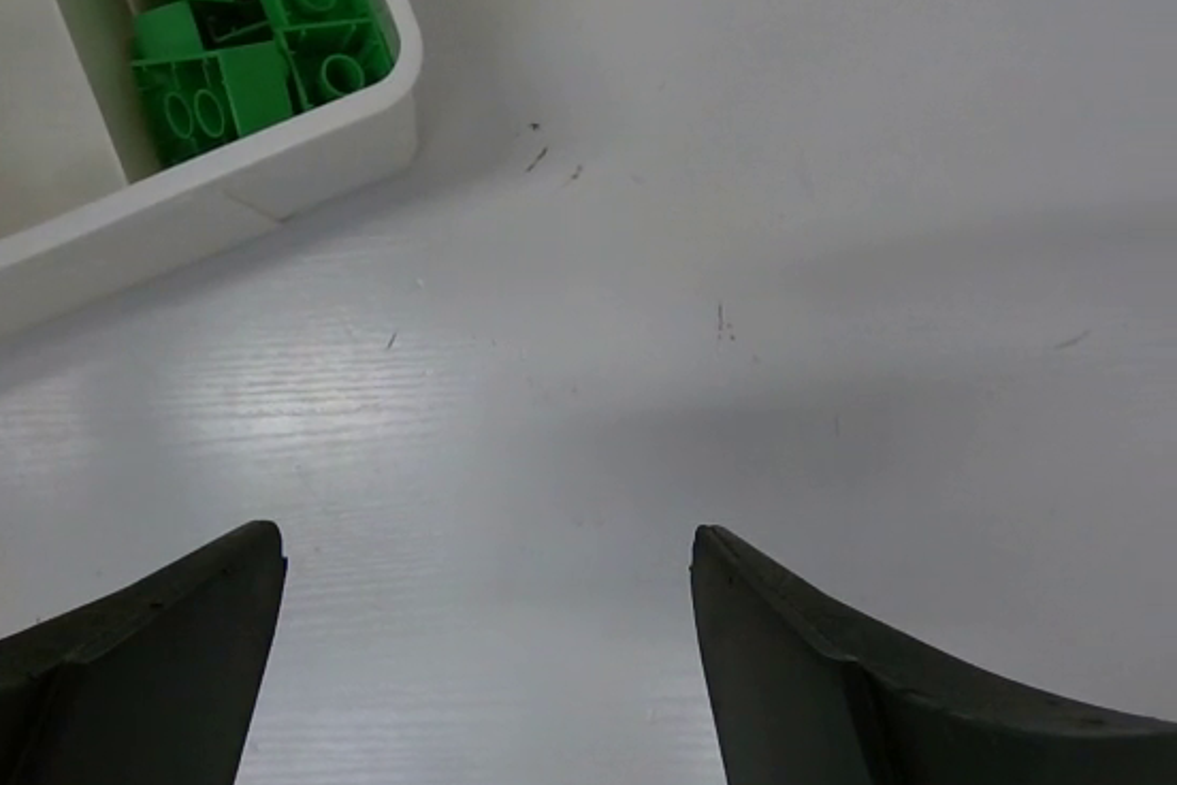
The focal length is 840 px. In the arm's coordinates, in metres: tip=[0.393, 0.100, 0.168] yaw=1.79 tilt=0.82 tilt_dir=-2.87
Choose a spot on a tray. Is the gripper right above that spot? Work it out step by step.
Tray: at (18, 133)
Spot straight below the gripper: (526, 467)
Error right in the picture ~ -0.180 m
Error up in the picture ~ 0.117 m
Picture right, in the arm's axes = (cos(yaw), sin(yaw)) = (cos(1.79), sin(1.79)) = (-0.217, 0.976)
Picture up, in the arm's axes = (-sin(yaw), cos(yaw)) = (-0.976, -0.217)
Move = error right * picture right + error up * picture up = -0.180 * (-0.217, 0.976) + 0.117 * (-0.976, -0.217) = (-0.075, -0.201) m
Target = tip + move = (0.393, 0.100) + (-0.075, -0.201) = (0.318, -0.101) m
Distance to move = sqrt((-0.075)**2 + (-0.201)**2) = 0.215 m
Lined up (within 0.02 m)? 0.215 >= 0.02, so no
